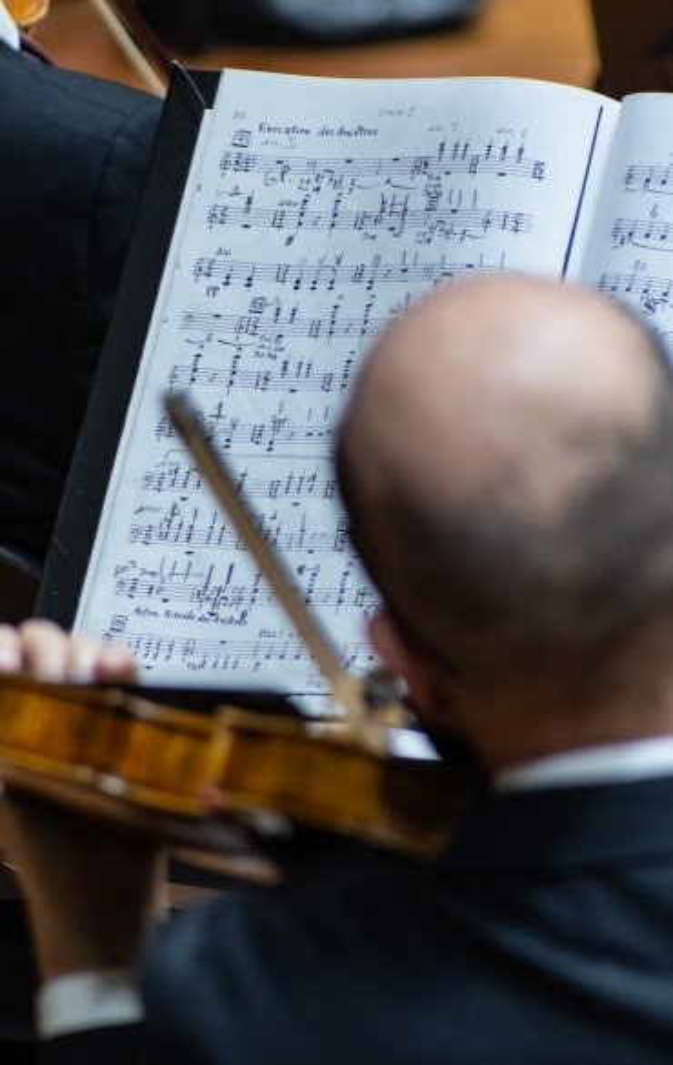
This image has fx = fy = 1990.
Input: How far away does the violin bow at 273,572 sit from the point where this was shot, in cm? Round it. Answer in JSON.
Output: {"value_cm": 98}
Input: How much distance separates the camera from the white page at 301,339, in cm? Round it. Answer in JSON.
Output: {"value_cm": 120}
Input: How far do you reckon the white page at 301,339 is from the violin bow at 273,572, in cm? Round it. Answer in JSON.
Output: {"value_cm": 26}
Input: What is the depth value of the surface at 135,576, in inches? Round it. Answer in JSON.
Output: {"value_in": 46}
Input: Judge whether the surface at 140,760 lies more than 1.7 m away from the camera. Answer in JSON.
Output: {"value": false}
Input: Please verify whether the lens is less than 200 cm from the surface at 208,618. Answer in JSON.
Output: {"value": true}
